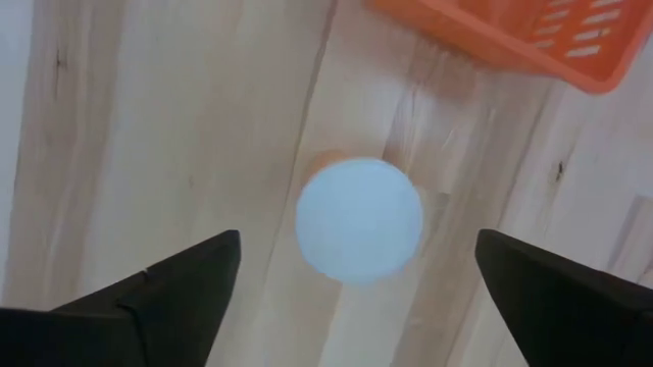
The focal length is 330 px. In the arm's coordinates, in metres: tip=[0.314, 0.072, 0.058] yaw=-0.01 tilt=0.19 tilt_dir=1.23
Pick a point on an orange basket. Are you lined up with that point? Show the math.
Orange basket: pixel (574, 40)
Where the gripper would land: (357, 237)
Error right in the image ≈ 0.094 m
Error up in the image ≈ 0.073 m
Image right, in the arm's axes = (cos(yaw), sin(yaw)) = (cos(-0.01), sin(-0.01)) = (1.000, -0.010)
Image up, in the arm's axes = (-sin(yaw), cos(yaw)) = (0.010, 1.000)
Move = error right × image right + error up × image up = 0.094 × (1.000, -0.010) + 0.073 × (0.010, 1.000) = (0.095, 0.072) m
Target = tip + move = (0.314, 0.072) + (0.095, 0.072) = (0.409, 0.144) m
Distance to move = √(0.095² + 0.072²) = 0.119 m
Lined up (within 0.02 m)? 0.119 ≥ 0.02, so no
